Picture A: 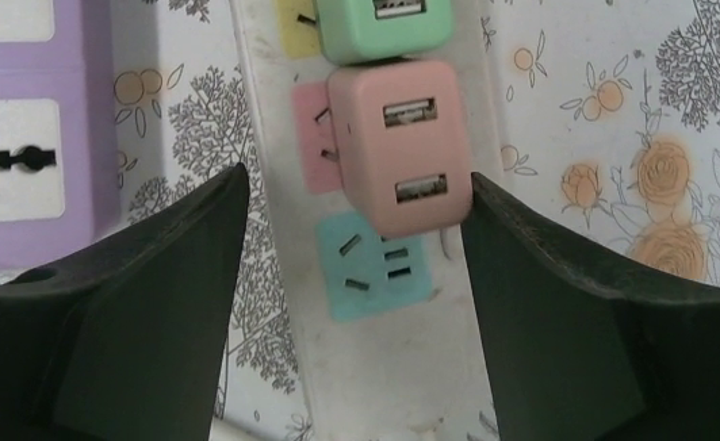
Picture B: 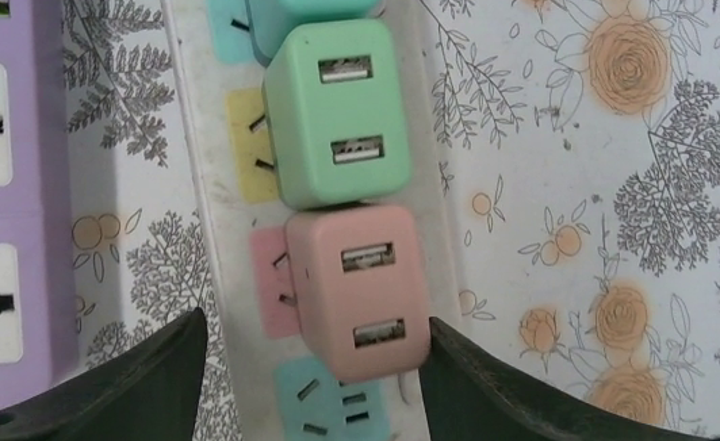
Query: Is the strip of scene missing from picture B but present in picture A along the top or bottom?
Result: Bottom.
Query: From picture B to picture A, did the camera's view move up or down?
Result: Down.
